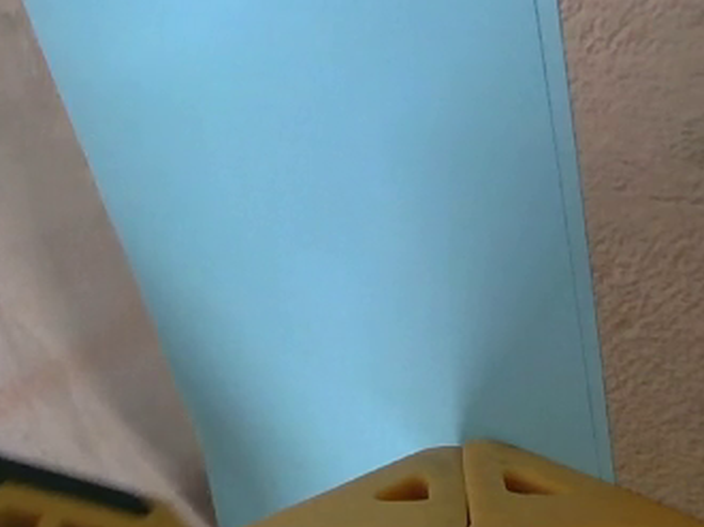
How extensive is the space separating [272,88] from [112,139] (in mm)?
53

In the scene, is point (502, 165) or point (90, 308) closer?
point (502, 165)

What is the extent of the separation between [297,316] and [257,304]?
0.011m

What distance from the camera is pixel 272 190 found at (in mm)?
98

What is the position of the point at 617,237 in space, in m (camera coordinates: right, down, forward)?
(0.020, -0.002, 0.060)

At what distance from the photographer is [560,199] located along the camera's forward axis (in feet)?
0.205

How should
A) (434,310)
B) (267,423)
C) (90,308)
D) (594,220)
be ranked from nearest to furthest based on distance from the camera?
1. (594,220)
2. (434,310)
3. (267,423)
4. (90,308)

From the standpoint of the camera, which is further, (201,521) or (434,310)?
(201,521)

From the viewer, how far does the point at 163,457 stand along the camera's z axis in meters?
0.199

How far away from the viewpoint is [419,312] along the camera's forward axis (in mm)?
85

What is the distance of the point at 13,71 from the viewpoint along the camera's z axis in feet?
0.516

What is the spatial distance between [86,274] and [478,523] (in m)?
0.126

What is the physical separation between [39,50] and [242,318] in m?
0.057

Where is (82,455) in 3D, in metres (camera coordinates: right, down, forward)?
(-0.082, 0.058, 0.280)

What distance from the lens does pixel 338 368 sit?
105mm

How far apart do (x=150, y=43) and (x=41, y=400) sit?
21.7 centimetres

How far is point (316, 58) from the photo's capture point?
0.079m

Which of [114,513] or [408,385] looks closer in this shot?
[408,385]

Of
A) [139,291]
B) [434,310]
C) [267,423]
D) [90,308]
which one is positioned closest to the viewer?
[434,310]

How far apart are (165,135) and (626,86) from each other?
0.075 metres

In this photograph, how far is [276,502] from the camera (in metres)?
0.146

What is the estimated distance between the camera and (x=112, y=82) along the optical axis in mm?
121

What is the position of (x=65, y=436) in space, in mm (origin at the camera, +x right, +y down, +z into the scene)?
(-90, 54, 289)
